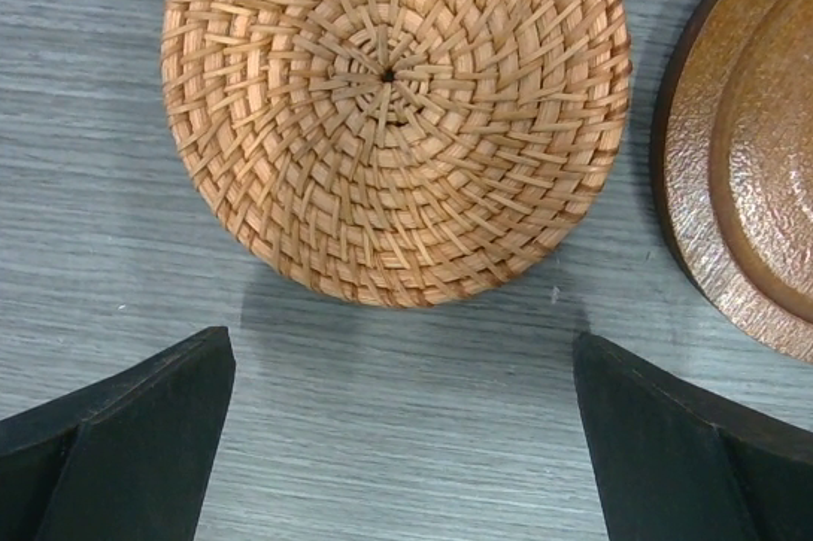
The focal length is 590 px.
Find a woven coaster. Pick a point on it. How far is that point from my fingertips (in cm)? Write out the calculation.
Where the fingertips would meet: pixel (401, 344), depth ~ 14.9 cm
Woven coaster: pixel (399, 93), depth ~ 13.1 cm
Forward = object depth - fingertip depth = 13.1 - 14.9 = -1.8 cm
Right of the fingertips ~ 0.0 cm
Down from the fingertips ~ -5.8 cm
Straight-line distance = sqrt(forward**2 + right**2 + down**2) = sqrt((-1.8)**2 + 0.0**2 + (-5.8)**2) = 6.1 cm
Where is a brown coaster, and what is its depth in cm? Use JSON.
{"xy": [770, 149], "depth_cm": 12.4}
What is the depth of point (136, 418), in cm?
9.6
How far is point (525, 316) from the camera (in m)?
0.151
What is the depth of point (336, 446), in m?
0.168
